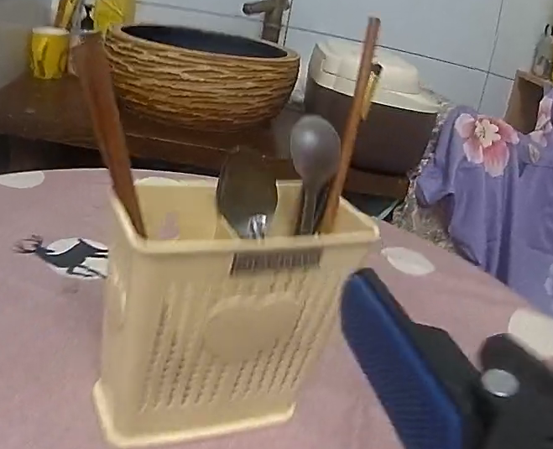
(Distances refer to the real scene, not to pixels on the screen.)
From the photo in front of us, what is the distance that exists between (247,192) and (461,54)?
3.972ft

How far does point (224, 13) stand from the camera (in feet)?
3.862

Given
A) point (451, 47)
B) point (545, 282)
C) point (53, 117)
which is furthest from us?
point (451, 47)

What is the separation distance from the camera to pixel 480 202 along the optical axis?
0.892 metres

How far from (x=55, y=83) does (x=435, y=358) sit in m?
1.079

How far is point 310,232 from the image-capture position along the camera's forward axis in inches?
13.08

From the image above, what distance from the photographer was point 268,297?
27.5cm

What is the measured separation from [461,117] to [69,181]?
0.736m

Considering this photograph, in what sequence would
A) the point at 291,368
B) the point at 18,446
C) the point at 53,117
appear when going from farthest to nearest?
the point at 53,117
the point at 291,368
the point at 18,446

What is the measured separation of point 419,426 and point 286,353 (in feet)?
0.755

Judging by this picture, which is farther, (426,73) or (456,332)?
(426,73)

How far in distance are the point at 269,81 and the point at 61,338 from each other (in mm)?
636

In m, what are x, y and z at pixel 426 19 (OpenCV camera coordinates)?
(0.422, -0.511, 1.252)

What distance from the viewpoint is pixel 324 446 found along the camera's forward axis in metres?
0.341

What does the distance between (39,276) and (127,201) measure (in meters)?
0.215

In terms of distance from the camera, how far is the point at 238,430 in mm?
334

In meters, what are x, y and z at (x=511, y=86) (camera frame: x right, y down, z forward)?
(0.710, -0.358, 1.368)

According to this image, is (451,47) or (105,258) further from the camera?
(451,47)

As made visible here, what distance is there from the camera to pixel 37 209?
0.524 m

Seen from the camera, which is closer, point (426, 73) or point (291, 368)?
point (291, 368)

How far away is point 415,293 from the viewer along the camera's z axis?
555mm

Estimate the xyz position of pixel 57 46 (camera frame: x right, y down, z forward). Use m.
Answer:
(-0.473, -0.387, 1.004)

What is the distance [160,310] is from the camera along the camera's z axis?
246mm
